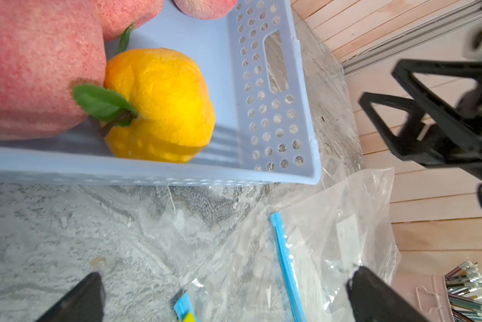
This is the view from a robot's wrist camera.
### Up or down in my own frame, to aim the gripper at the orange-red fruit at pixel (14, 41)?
up

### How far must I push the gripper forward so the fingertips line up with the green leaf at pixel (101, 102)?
54 millimetres

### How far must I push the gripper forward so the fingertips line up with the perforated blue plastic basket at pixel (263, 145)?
166 millimetres

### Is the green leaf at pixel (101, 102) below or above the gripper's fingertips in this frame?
above

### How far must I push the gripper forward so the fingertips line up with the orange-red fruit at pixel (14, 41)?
34 millimetres

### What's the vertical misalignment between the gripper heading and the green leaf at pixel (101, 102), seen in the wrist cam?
up 47 millimetres

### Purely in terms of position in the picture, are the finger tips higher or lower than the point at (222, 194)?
lower

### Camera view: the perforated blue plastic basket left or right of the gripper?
right

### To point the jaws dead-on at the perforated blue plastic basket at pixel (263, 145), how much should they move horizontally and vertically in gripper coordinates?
right 36 millimetres, down 38 millimetres

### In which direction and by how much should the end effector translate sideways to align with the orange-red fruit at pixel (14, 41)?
left 78 millimetres

